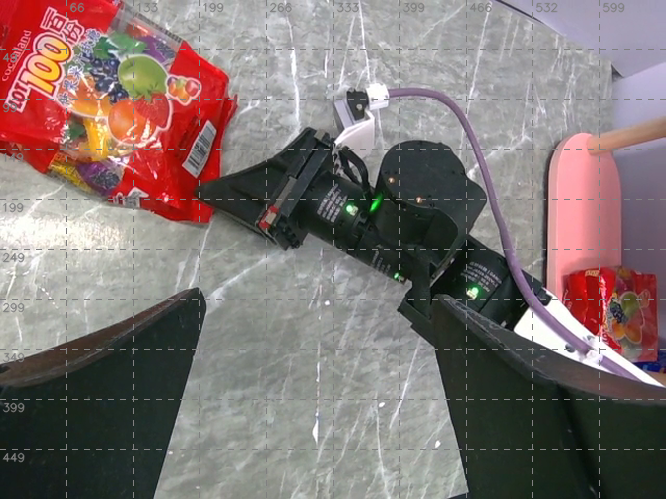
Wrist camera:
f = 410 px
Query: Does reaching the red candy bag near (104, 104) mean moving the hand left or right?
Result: Left
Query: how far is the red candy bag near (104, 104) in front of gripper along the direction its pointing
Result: 19.6 centimetres
